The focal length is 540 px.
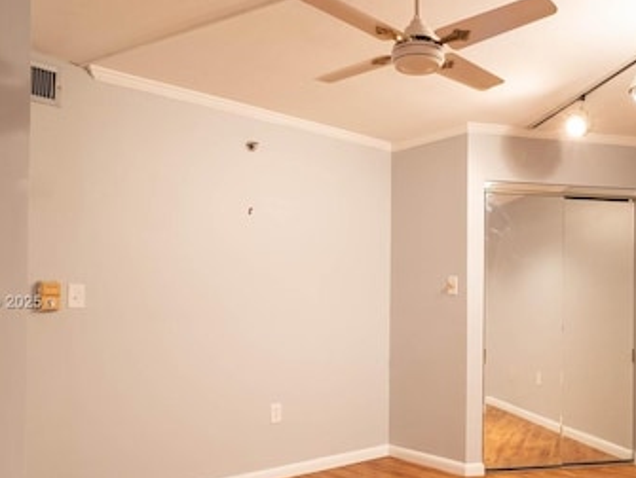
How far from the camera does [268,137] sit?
4.14 meters

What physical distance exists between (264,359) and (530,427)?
2149 millimetres

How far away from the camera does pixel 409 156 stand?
458cm

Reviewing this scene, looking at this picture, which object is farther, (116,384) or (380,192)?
(380,192)

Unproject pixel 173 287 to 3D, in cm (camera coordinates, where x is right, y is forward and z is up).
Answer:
(-89, 366, -33)

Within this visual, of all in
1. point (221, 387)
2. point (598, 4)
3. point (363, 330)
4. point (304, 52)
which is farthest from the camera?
point (363, 330)

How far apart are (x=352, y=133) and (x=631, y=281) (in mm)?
2562

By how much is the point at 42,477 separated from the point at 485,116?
11.8 feet

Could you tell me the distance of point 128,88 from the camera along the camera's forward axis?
11.9 feet

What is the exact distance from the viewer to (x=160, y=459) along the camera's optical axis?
3492mm

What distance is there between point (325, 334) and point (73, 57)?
2369 millimetres

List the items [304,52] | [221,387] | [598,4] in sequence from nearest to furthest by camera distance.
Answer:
[598,4] → [304,52] → [221,387]

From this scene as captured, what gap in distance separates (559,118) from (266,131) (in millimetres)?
2115

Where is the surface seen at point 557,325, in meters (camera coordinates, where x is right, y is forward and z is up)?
(1.94, 4.10, -0.70)

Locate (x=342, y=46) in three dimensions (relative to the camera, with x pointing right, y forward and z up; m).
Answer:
(0.16, 2.98, 0.98)

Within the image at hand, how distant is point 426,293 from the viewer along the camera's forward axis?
4.28 m

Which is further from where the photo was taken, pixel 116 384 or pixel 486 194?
pixel 486 194

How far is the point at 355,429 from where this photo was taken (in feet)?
14.0

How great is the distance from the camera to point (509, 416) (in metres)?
3.98

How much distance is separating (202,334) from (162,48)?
1.72 meters

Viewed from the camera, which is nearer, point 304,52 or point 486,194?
point 304,52

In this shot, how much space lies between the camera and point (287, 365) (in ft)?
13.3

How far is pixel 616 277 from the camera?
4095mm
